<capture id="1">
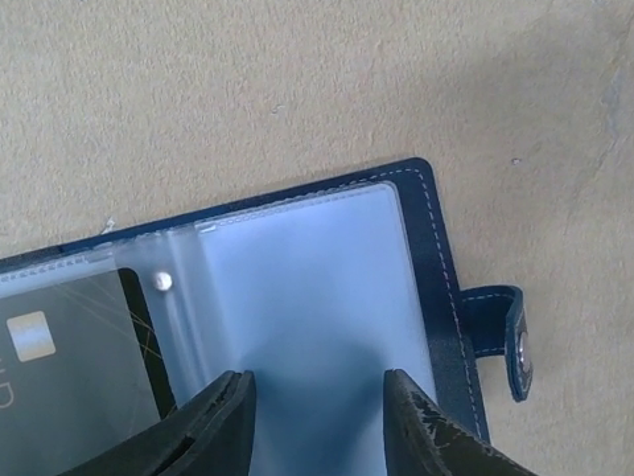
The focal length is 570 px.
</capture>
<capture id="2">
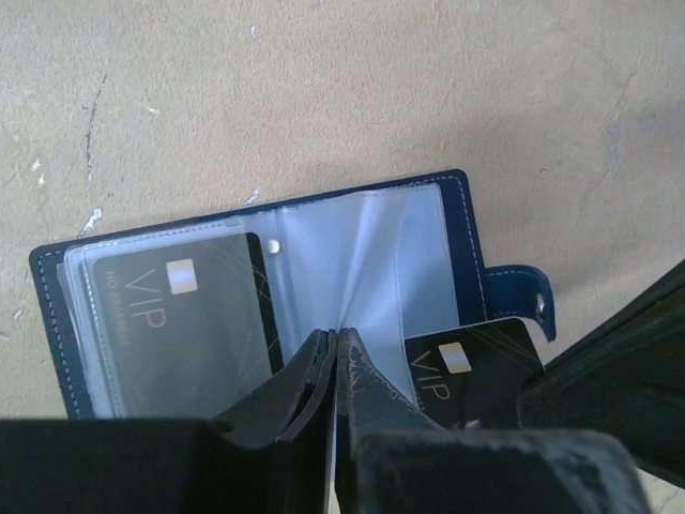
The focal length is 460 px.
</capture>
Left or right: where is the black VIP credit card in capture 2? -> right
